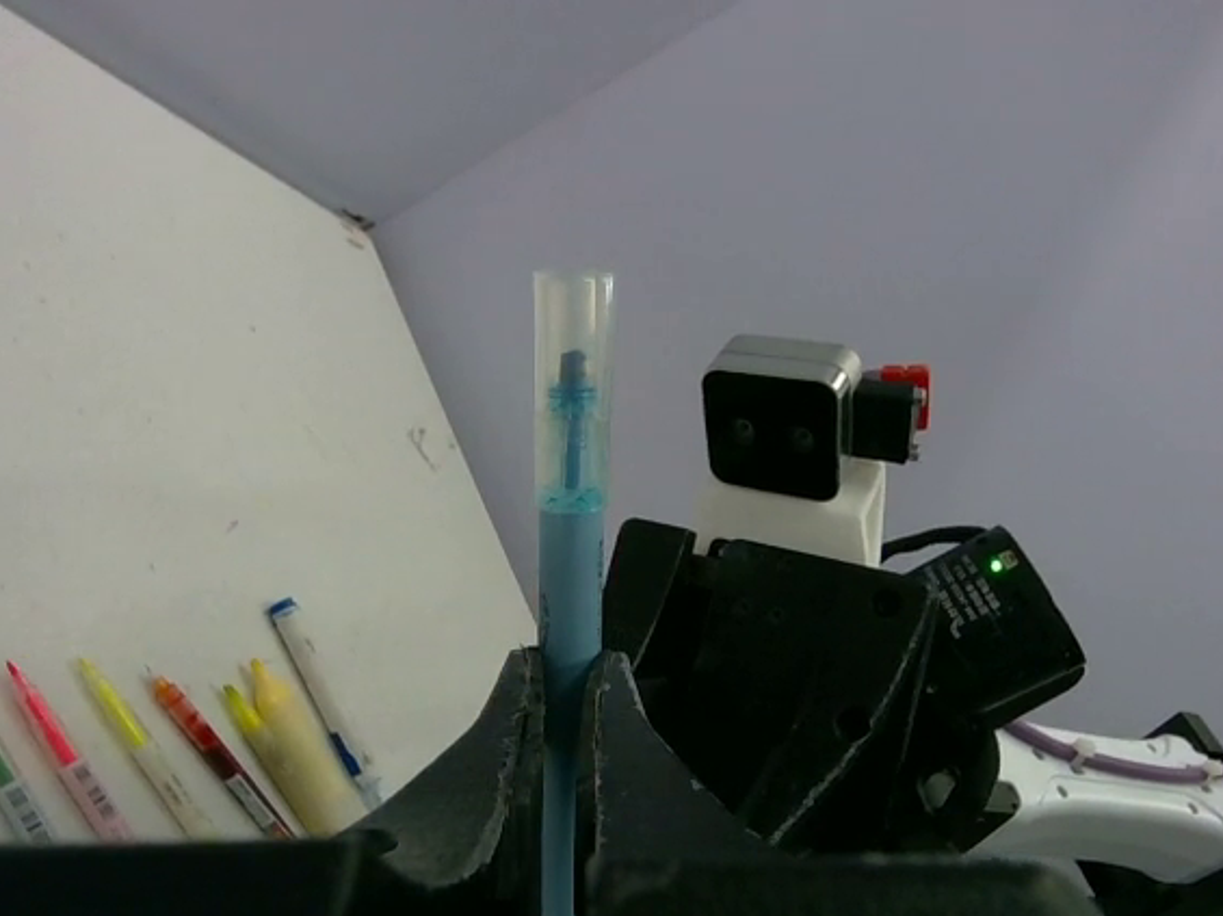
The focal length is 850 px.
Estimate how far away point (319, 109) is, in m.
0.732
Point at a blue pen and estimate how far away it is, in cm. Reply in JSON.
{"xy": [572, 304], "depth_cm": 11.9}
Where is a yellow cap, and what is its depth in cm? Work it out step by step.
Location: (122, 715)
Opposite edges: (80, 661), (140, 746)
Span in pixels = sqrt((140 - 80)^2 + (746 - 661)^2) = 104 px
Real span ≈ 4.3 cm
Distance = focal length * real span / span in pixels = 850 * 4.3 / 104 = 35.1 cm
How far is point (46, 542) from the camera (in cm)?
36.1
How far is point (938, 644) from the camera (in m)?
0.288
